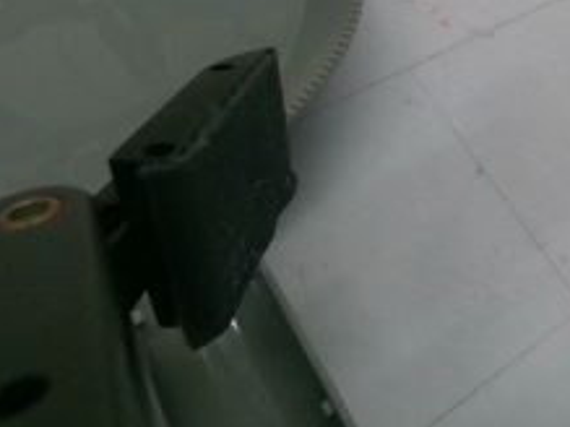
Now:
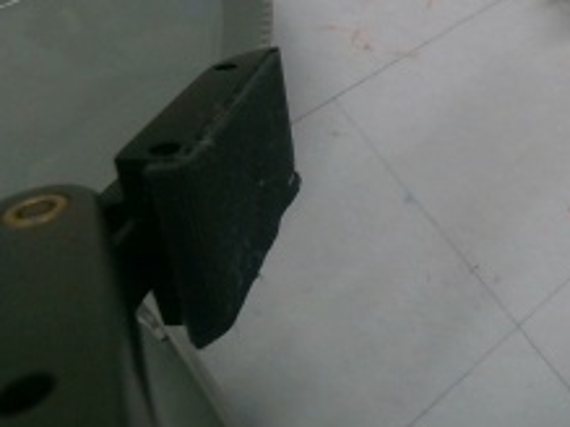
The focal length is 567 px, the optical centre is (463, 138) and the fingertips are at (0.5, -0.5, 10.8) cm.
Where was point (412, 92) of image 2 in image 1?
[487, 69]
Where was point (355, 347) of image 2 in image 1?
[419, 310]
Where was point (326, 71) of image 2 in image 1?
[404, 41]
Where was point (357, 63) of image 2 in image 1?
[435, 37]
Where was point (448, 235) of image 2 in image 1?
[517, 211]
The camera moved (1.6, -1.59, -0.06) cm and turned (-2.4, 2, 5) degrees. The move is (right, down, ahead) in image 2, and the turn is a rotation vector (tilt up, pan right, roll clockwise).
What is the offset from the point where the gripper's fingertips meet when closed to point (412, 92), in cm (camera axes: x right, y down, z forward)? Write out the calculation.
Match in image 1: (487, 69)
Lens distortion: small
With the camera's turn undone = (487, 69) rotated by (2.4, -2, -5) degrees = (460, 44)
Parallax in x = 460 - 412 = 48 px
Pixels from centre = 460 - 463 = -3 px
Depth = (focal length × move right - pixels from centre × move ahead) / parallax = (567 × 1.6 - (-3) × (-0.06)) / 48 = (907.2 - 0.18) / 48 = 907.02 / 48 = 18.9 cm
Right of the camera = (x - centre x) × depth / focal length = (412 - 463) × 18.9 / 567 = -1.7 cm
Down from the camera = (y - centre y) × depth / focal length = (92 - 138) × 18.9 / 567 = -1.5 cm
Offset = (right, down, depth) - fingertips = (-1.7, -1.5, 18.9) - (0.5, -0.5, 10.8) = (-2.2, -1.0, 8.1) cm
Would the fingertips close on that exact spot? no
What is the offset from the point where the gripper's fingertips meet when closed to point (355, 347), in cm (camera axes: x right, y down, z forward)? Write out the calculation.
Match in image 1: (419, 310)
Lens distortion: small
With the camera's turn undone = (419, 310) rotated by (2.4, -2, -5) degrees = (414, 289)
Parallax in x = 414 - 355 = 59 px
Pixels from centre = 414 - 463 = -49 px
Depth = (focal length × move right - pixels from centre × move ahead) / parallax = (567 × 1.6 - (-49) × (-0.06)) / 59 = (907.2 - 2.94) / 59 = 904.26 / 59 = 15.3 cm
Right of the camera = (x - centre x) × depth / focal length = (355 - 463) × 15.3 / 567 = -2.9 cm
Down from the camera = (y - centre y) × depth / focal length = (347 - 138) × 15.3 / 567 = 5.6 cm
Offset = (right, down, depth) - fingertips = (-2.9, 5.6, 15.3) - (0.5, -0.5, 10.8) = (-3.4, 6.1, 4.5) cm
Would the fingertips close on that exact spot? no
